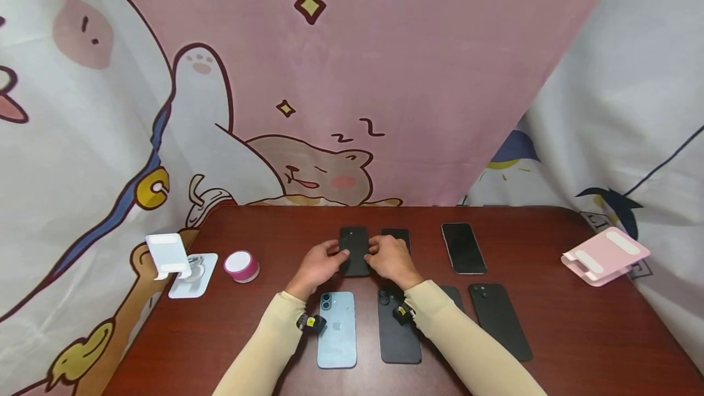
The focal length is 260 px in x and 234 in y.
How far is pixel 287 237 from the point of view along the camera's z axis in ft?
2.18

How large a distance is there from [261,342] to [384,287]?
259mm

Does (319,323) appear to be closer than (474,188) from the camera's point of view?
Yes

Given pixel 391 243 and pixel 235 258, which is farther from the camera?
pixel 235 258

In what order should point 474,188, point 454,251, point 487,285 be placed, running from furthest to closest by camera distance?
point 474,188, point 454,251, point 487,285

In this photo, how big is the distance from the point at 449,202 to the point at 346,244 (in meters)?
0.31

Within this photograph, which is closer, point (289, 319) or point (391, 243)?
point (289, 319)

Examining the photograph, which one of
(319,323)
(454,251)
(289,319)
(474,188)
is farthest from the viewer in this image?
(474,188)

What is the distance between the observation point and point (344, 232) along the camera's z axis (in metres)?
0.66

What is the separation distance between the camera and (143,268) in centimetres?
51.6

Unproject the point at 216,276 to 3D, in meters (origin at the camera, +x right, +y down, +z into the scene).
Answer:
(-0.300, 0.201, 0.608)

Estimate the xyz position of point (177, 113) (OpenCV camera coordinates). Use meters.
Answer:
(-0.335, -0.190, 0.517)

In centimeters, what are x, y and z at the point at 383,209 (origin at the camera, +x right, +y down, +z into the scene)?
(10.8, 3.1, 72.1)

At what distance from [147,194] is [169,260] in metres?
0.16

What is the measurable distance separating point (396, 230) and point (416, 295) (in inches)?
9.07

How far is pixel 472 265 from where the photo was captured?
57.5 cm

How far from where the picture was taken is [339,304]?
530 millimetres

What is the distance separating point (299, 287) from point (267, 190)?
35.4cm

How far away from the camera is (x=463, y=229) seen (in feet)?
2.10

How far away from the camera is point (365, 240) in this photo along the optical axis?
63.0 centimetres

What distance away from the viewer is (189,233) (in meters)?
0.71

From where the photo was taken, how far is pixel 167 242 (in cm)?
52.1

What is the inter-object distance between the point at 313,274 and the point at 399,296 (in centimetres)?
19.2
